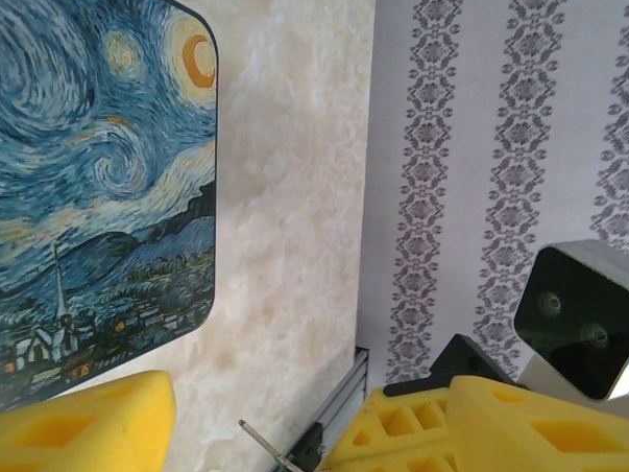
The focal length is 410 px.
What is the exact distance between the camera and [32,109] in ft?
0.350

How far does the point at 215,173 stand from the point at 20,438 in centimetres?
12.8

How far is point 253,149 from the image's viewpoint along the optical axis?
0.338 meters

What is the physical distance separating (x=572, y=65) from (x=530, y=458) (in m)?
0.643

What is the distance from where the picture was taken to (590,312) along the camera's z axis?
136 millimetres

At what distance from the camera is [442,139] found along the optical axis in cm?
63.6

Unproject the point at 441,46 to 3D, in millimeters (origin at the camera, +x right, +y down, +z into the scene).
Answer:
(192, -285, 622)

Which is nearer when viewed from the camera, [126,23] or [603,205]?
[126,23]

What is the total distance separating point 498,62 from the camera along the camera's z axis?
1.944 ft

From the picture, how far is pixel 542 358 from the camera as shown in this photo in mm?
163

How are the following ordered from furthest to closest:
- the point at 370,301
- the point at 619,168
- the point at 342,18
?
the point at 370,301
the point at 619,168
the point at 342,18

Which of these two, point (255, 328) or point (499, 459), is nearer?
point (499, 459)

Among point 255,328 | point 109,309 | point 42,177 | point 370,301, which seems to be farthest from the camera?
point 370,301

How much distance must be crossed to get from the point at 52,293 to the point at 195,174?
7.1 centimetres

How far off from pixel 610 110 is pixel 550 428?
620mm

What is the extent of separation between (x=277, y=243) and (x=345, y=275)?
20.6cm

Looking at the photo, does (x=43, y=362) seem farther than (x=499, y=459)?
Yes

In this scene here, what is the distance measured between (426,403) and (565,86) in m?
0.580

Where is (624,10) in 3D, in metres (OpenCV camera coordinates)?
(0.393, -0.285, 0.528)

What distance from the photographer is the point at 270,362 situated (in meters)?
0.399

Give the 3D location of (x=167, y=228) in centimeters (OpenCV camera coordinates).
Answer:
(-5.6, -0.3, 15.6)

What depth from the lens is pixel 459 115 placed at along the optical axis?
0.623m

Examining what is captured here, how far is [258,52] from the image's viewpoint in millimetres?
329
